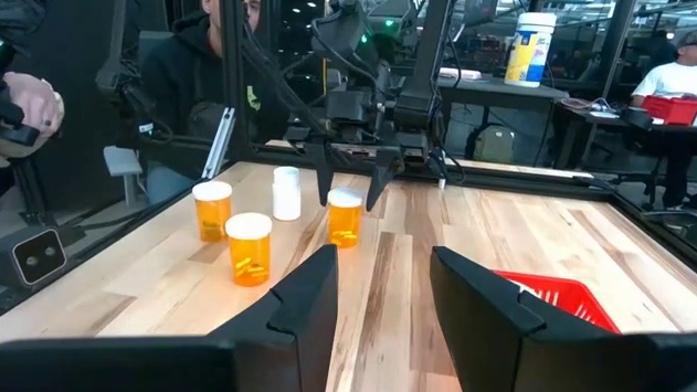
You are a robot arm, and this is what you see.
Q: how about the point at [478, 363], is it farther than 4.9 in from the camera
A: No
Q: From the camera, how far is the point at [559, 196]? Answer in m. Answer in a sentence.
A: The distance between the lens and the point at [559, 196] is 0.667 m.
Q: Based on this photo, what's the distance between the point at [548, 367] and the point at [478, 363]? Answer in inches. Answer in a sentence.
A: Measured in 3D, the distance from the point at [548, 367] to the point at [478, 363] is 1.0 in.
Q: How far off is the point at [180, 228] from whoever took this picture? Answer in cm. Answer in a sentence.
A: The estimated depth of the point at [180, 228] from the camera is 48.1 cm.
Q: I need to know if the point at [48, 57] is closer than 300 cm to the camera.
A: Yes
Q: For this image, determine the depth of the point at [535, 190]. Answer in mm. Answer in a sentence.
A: The depth of the point at [535, 190] is 672 mm.
